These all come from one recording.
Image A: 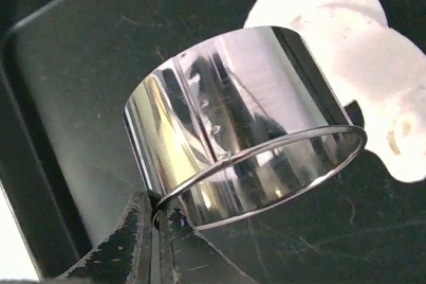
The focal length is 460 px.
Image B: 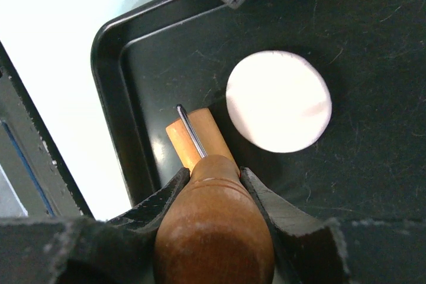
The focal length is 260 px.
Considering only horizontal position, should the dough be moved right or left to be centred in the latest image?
left
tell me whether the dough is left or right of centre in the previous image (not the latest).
right
